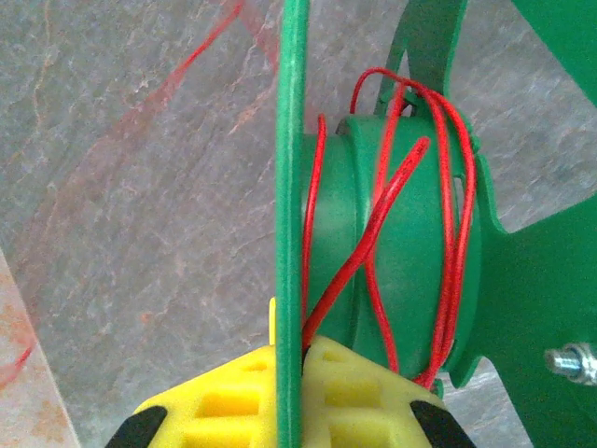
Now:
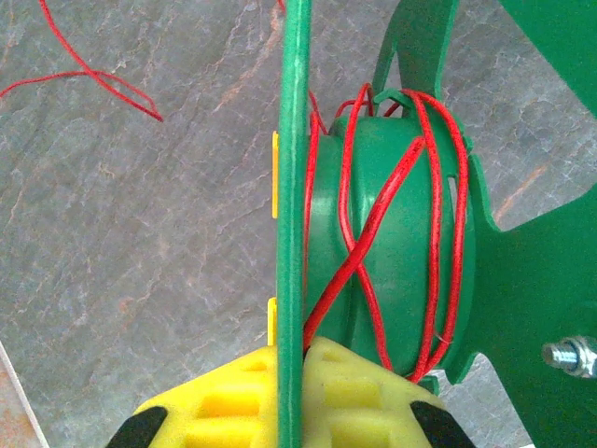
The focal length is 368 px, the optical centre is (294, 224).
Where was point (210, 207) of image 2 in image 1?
[224, 229]
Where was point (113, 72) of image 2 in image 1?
[136, 91]
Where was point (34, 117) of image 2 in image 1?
[66, 133]
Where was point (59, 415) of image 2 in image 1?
[87, 414]
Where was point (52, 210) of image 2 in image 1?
[82, 223]
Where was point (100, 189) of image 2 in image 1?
[123, 205]
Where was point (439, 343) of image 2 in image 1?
moved
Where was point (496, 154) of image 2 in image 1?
[527, 188]
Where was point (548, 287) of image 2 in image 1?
on the gripper
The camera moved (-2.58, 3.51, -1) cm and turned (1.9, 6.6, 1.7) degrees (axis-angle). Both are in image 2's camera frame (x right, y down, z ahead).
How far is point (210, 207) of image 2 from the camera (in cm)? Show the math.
Same point in image 1: (224, 229)
Lens distortion: small
With the camera's turn undone = (224, 229) rotated by (-1.9, -6.6, -1.7) degrees = (179, 244)
Shift in y = 244 - 207 = 37 px
Pixels from centre = 244 - 224 = 20 px
Depth = (focal length * move down - pixels from centre * move ahead) / shift = (368 * 3.51 - 20 * (-1)) / 37 = (1291.68 - (-20)) / 37 = 1311.68 / 37 = 35.5 cm
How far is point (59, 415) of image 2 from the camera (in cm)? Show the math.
Same point in image 1: (87, 414)
Lens distortion: small
With the camera's turn undone = (87, 414) rotated by (-1.9, -6.6, -1.7) degrees = (29, 453)
Shift in y = 453 - 415 = 38 px
Pixels from centre = 453 - 224 = 229 px
Depth = (focal length * move down - pixels from centre * move ahead) / shift = (368 * 3.51 - 229 * (-1)) / 38 = (1291.68 - (-229)) / 38 = 1520.68 / 38 = 40.0 cm
